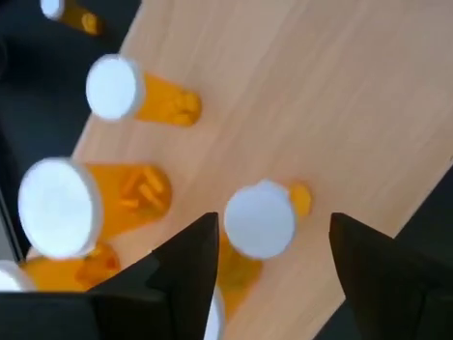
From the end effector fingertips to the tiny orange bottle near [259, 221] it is 7 millimeters.
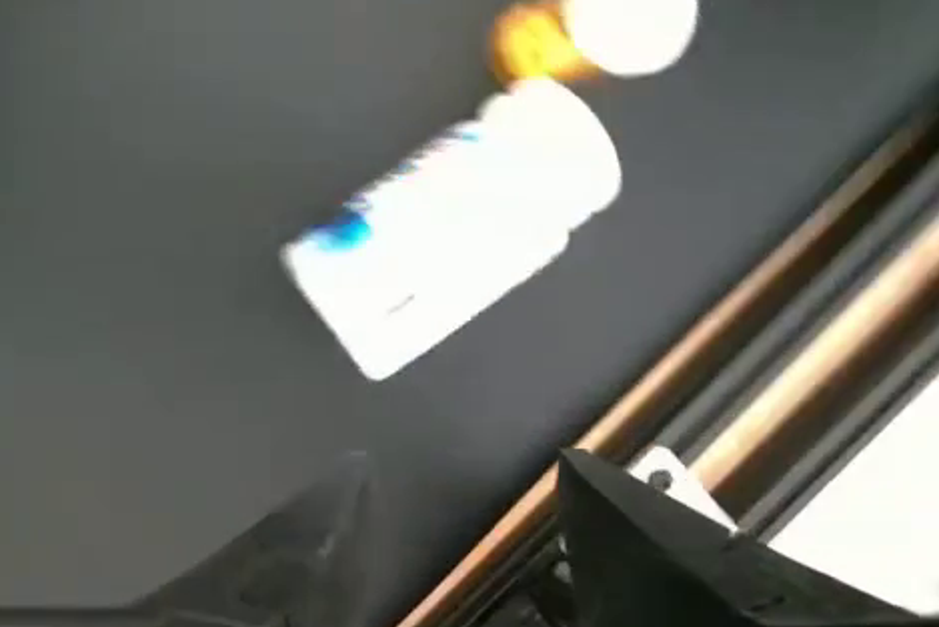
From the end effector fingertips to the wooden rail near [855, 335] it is 218 millimeters.
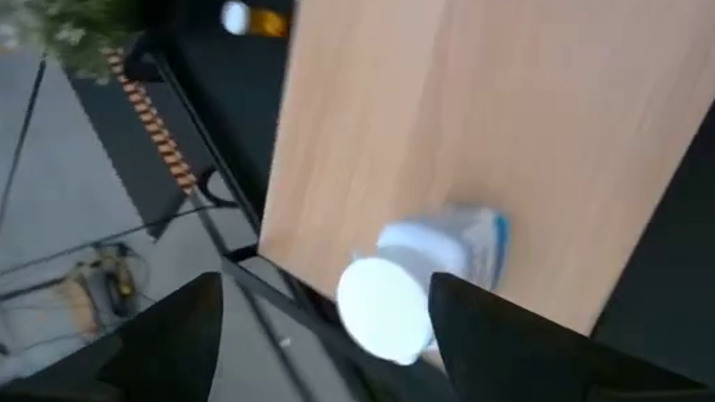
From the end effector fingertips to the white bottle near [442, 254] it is 67 millimeters.
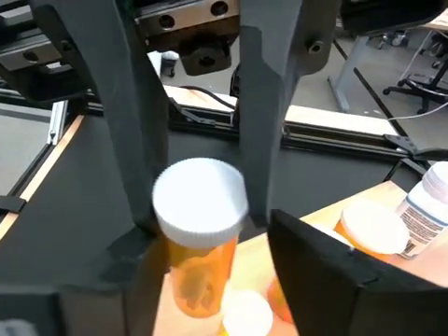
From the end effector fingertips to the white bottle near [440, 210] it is 236 millimeters.
